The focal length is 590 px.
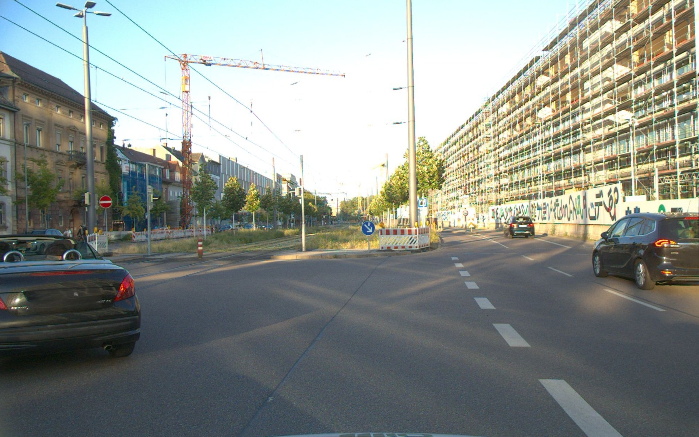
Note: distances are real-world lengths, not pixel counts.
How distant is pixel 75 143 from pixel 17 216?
14.3 metres

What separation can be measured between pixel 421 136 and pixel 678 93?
25.3 m

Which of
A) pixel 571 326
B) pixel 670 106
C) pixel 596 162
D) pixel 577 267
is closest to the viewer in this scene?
pixel 571 326

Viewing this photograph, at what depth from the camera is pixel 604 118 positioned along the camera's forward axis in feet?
187

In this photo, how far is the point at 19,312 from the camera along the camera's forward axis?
554 cm

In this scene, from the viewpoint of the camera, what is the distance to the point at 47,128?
60149 millimetres

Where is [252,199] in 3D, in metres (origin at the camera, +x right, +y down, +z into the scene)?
(-11.04, -1.56, 63.12)

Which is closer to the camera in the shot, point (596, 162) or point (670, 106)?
point (670, 106)

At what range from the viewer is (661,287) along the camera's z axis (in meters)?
12.2

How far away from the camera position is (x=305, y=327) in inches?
338

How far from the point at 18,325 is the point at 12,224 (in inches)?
2179

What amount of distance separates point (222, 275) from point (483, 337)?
422 inches

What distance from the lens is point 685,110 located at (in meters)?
41.2

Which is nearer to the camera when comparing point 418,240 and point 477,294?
point 477,294

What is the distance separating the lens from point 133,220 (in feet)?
256

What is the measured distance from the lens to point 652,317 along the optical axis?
9.01 m

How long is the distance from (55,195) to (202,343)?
50054mm

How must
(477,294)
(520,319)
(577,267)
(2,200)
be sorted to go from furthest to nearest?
(2,200) → (577,267) → (477,294) → (520,319)

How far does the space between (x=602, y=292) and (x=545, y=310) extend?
2.99m

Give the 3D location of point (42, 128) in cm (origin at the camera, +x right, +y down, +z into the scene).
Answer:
(-3151, -836, 5928)

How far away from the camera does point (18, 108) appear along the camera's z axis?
2158 inches

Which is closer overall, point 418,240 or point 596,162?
point 418,240

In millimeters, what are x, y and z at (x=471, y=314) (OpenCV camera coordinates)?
(1870, 1525, 9483)
